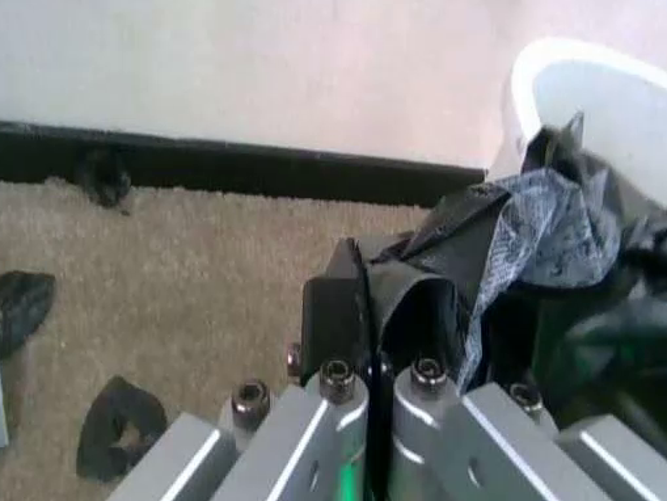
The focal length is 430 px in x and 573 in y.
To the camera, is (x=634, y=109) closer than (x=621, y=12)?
Yes

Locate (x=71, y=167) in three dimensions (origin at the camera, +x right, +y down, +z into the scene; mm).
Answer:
(-270, -64, 429)

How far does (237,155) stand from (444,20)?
242 mm

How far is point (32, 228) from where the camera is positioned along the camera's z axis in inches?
15.72

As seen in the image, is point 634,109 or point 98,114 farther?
point 98,114

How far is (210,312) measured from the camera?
41.2 cm

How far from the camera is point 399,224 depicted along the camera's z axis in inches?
22.03

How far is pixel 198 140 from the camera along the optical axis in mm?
459

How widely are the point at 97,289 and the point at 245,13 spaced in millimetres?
235

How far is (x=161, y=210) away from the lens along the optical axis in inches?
18.00

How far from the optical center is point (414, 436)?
92 mm

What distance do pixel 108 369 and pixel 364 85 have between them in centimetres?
32.8

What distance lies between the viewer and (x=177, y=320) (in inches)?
15.64

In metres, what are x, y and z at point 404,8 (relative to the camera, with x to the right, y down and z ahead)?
(0.069, -0.176, 0.422)

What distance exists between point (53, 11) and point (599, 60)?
40.4 centimetres

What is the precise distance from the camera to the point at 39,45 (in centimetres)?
36.3

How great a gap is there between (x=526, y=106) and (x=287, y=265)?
0.31m

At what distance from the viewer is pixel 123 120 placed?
1.387ft

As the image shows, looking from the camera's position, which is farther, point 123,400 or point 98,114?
point 98,114

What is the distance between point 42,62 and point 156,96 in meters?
0.10

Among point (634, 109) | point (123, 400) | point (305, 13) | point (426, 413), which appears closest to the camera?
point (426, 413)

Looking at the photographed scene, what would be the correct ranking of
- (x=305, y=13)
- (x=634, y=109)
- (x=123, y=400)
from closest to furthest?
(x=634, y=109)
(x=123, y=400)
(x=305, y=13)

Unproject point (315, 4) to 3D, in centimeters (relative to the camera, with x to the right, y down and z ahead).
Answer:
(-1.7, -17.1, 39.9)
